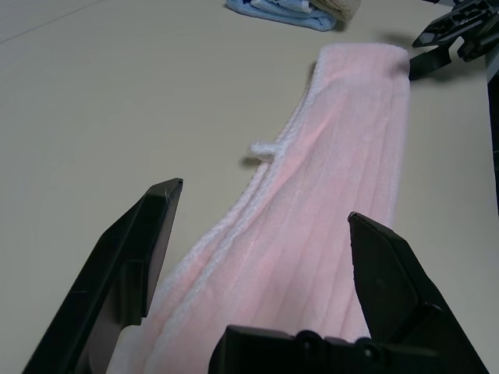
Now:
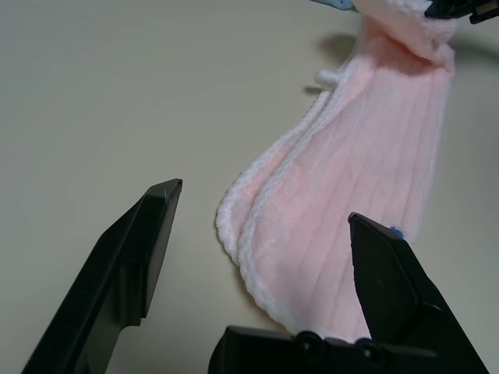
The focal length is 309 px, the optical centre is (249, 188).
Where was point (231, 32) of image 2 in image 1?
[185, 103]
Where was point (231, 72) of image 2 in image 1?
[179, 153]
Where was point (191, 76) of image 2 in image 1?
[138, 163]
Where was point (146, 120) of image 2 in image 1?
[87, 220]
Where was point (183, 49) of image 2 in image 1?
[134, 130]
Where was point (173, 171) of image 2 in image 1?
hidden
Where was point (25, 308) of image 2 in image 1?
out of view
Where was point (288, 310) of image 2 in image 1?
out of view
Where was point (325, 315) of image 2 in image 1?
out of view
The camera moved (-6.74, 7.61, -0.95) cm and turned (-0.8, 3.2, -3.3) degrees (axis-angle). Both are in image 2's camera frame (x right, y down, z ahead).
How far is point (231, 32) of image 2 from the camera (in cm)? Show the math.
Same point in image 1: (185, 103)
Lens distortion: small
Corrected for the turn = (185, 103) rotated by (0.8, -3.2, 3.3) degrees = (172, 93)
Parallax in y = 93 − 32 = 61 px
Pixels from centre = 93 − 188 = -95 px
Depth = (focal length × move down − pixels from centre × move ahead) / parallax = (309 × 7.61 − (-95) × (-0.95)) / 61 = (2351.49 − 90.25) / 61 = 2261.24 / 61 = 37.1 cm
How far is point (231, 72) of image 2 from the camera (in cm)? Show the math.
Same point in image 1: (179, 153)
Lens distortion: small
Corrected for the turn = (179, 153) rotated by (0.8, -3.2, 3.3) degrees = (163, 144)
Parallax in y = 144 − 72 = 72 px
Pixels from centre = 144 − 188 = -44 px
Depth = (focal length × move down − pixels from centre × move ahead) / parallax = (309 × 7.61 − (-44) × (-0.95)) / 72 = (2351.49 − 41.8) / 72 = 2309.69 / 72 = 32.1 cm
